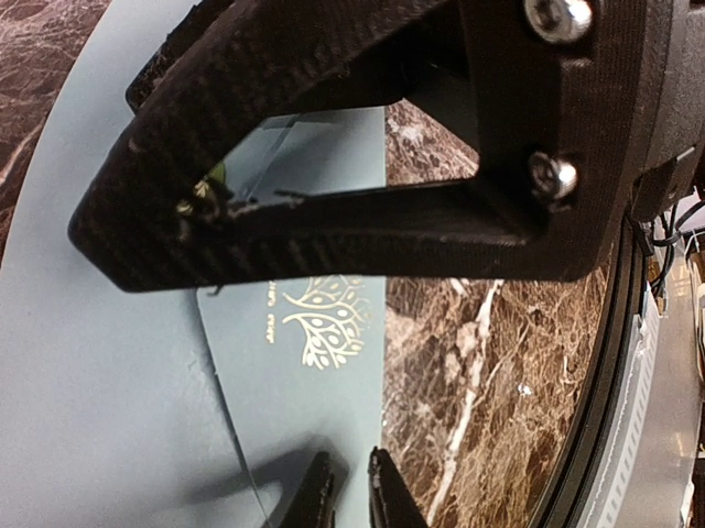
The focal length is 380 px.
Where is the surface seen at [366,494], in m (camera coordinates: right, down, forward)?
(0.007, 0.069, 0.100)

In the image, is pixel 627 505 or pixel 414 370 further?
pixel 627 505

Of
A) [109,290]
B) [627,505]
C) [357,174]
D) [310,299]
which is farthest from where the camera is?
[627,505]

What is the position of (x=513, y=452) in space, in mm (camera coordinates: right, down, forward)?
(74, 81, 138)

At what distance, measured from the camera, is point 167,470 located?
0.075 metres

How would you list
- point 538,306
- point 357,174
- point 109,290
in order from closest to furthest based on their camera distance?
point 109,290 → point 357,174 → point 538,306

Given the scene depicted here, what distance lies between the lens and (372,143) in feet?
0.433

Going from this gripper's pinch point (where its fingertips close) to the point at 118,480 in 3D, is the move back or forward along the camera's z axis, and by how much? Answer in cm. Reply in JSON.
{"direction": "back", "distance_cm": 2.4}

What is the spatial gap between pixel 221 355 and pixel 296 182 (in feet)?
0.181

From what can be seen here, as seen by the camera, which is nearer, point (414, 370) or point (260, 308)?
point (260, 308)

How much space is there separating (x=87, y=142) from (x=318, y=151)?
0.233 ft

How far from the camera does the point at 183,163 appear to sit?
0.037 m

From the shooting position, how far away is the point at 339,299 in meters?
0.109

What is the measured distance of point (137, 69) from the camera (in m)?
0.093

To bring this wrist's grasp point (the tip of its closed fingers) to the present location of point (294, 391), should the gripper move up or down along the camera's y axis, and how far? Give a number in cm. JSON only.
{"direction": "up", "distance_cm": 2.1}

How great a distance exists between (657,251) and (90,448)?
501 millimetres

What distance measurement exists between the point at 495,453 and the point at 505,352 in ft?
0.140

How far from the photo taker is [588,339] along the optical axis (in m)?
0.192

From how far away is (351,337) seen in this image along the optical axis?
10.9cm

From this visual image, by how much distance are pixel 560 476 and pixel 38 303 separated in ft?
0.747

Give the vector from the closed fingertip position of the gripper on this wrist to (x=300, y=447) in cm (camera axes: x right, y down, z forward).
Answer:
(-1.4, -0.5, 0.0)

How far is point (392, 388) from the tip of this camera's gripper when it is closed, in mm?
30

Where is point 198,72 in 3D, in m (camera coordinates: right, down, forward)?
(-0.013, -0.018, 0.030)

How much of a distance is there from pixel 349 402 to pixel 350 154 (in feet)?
0.262

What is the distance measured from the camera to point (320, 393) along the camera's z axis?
0.100 meters

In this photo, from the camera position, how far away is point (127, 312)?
0.259 feet

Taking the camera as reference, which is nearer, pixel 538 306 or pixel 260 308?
pixel 260 308
